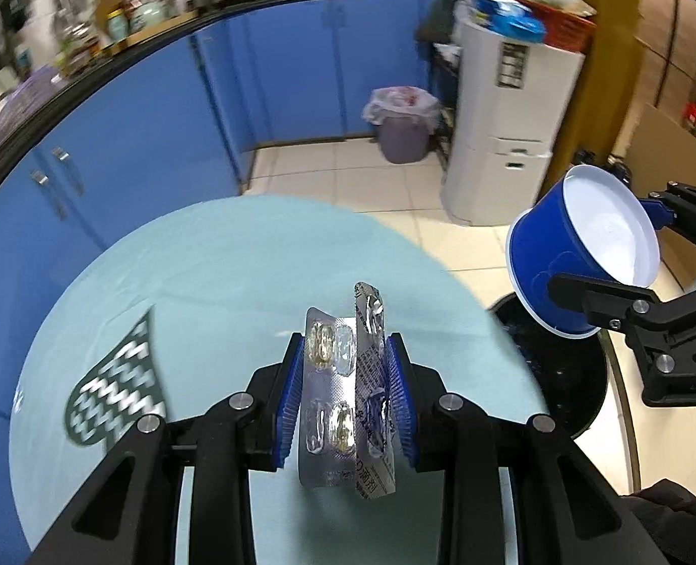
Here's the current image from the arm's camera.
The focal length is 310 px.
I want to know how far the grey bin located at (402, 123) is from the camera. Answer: 45.1 inches.
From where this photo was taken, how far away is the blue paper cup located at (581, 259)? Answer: 4.1 inches.
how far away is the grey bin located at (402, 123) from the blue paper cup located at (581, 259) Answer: 48.4 inches.
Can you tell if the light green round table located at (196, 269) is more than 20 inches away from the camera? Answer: No.
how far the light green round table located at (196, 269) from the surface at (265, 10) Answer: 49.7 inches.
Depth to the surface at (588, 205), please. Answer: 4.3 inches.
